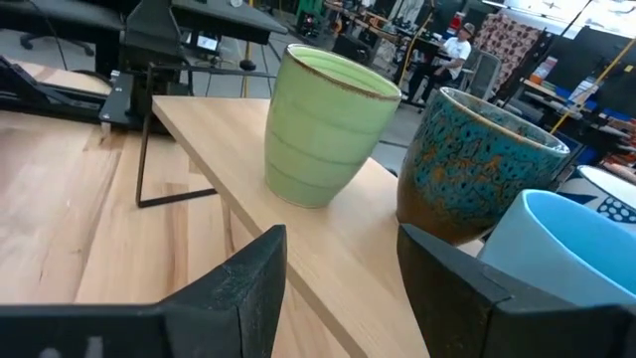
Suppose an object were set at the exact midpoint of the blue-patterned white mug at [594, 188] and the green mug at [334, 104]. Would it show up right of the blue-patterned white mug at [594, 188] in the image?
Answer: No.
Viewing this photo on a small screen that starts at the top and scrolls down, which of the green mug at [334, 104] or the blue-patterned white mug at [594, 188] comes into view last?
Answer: The blue-patterned white mug.
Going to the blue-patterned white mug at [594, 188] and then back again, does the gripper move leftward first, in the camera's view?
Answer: No.
